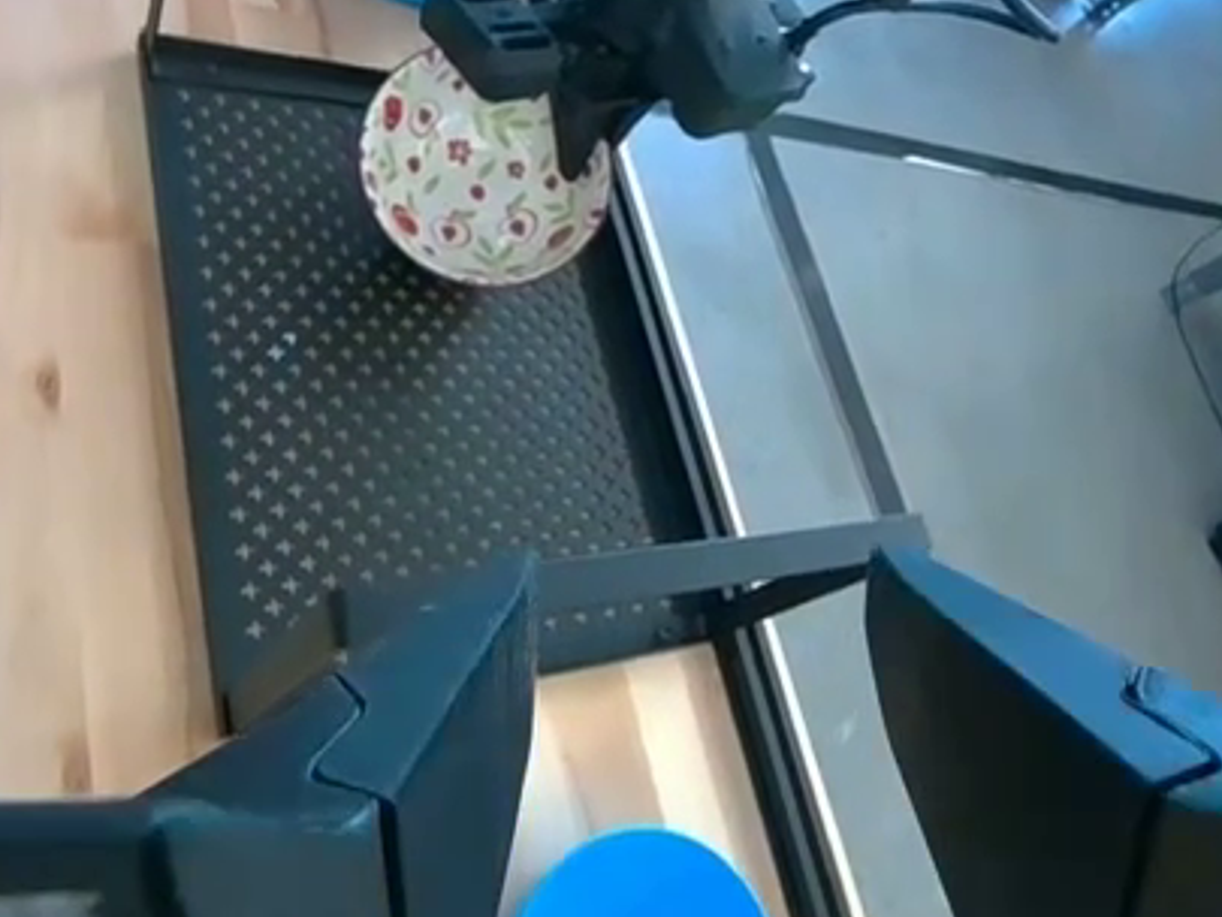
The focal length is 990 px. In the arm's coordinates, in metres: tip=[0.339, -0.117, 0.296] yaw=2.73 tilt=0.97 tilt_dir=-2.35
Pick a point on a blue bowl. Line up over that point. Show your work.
Blue bowl: pixel (638, 906)
Where the gripper would land: (260, 870)
Gap right in the image ~ 0.143 m
Gap up in the image ~ -0.006 m
Image right, in the arm's axes = (cos(yaw), sin(yaw)) = (cos(2.73), sin(2.73)) = (-0.916, 0.400)
Image up, in the arm's axes = (-sin(yaw), cos(yaw)) = (-0.400, -0.916)
Move = gap right * image right + gap up * image up = 0.143 * (-0.916, 0.400) + (-0.006) * (-0.400, -0.916) = (-0.129, 0.063) m
Target = tip + move = (0.339, -0.117) + (-0.129, 0.063) = (0.210, -0.054) m
Distance to move = sqrt((-0.129)**2 + 0.063**2) = 0.144 m
Lined up to begin with (within 0.02 m)? 0.144 >= 0.02, so no
